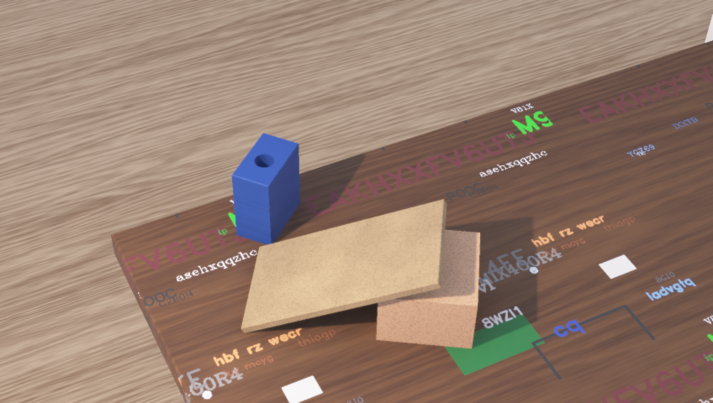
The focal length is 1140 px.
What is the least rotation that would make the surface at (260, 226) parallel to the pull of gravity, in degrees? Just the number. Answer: 0
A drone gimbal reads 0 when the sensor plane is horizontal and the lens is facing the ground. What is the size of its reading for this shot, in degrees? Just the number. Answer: 46
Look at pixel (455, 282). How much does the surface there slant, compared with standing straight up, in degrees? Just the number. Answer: 90
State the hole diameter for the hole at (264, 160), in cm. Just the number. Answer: 1.8
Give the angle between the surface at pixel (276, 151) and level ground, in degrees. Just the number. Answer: 0
